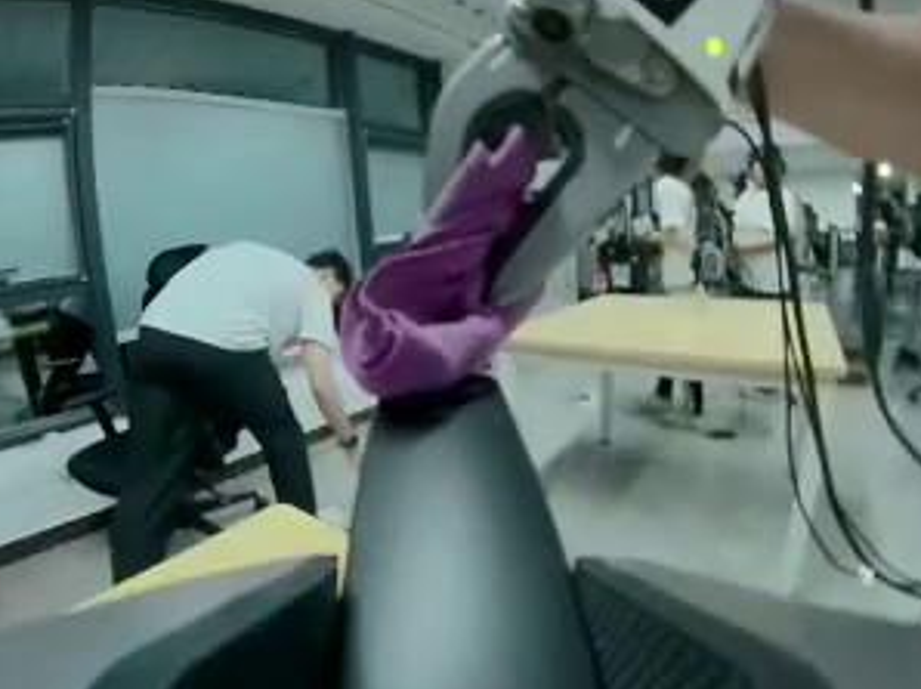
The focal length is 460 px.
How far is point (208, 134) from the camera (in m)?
2.277
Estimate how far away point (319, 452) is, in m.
2.591
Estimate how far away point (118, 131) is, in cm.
192.2
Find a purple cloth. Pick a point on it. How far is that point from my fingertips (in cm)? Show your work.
Where the fingertips would meet: pixel (477, 551), depth ≈ 11.0 cm
Purple cloth: pixel (418, 325), depth ≈ 17.9 cm
Forward = object depth − fingertip depth = 17.9 − 11.0 = 6.9 cm
Right of the fingertips ≈ -1.9 cm
Down from the fingertips ≈ -5.8 cm
Distance = √(forward² + right² + down²) = √(6.9² + (-1.9)² + (-5.8)²) = 9.2 cm
